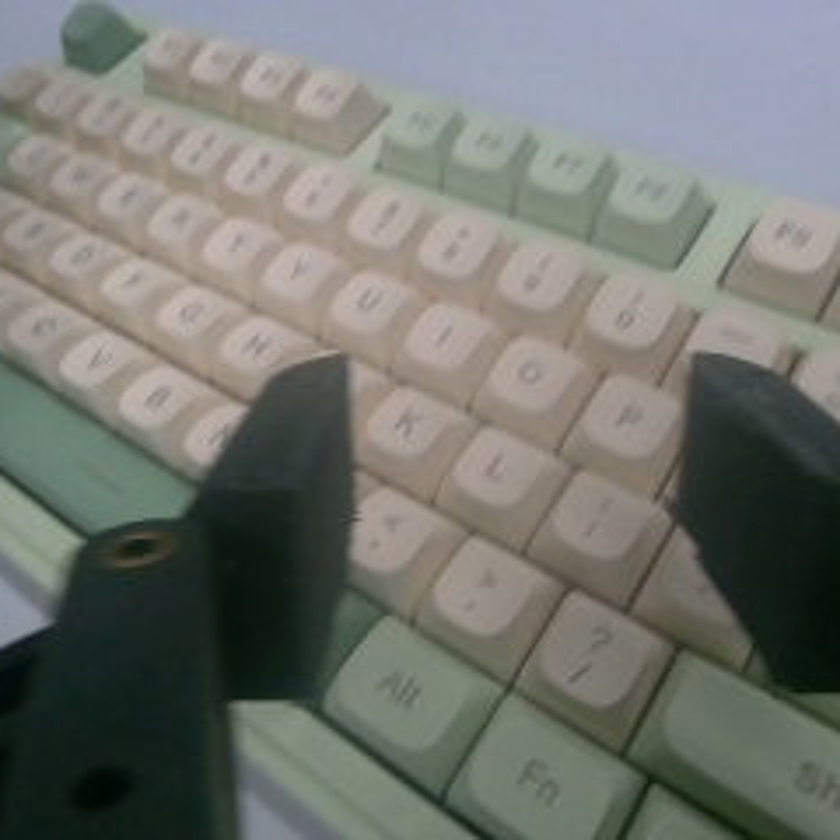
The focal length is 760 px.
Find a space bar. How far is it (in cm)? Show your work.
Position in the image: (64, 460)
Endpoints: (20, 485), (71, 410)
Size in pixels = √((71 - 20)² + (485 - 410)²) = 91 px
Actual size ≈ 1.7 cm
Depth = focal length × actual size / size in pixels = 760 × 1.7 / 91 = 14.2 cm
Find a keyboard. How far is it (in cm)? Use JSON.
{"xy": [232, 211], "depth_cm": 17.7}
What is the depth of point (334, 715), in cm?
11.3
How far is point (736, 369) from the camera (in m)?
0.10
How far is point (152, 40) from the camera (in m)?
0.21
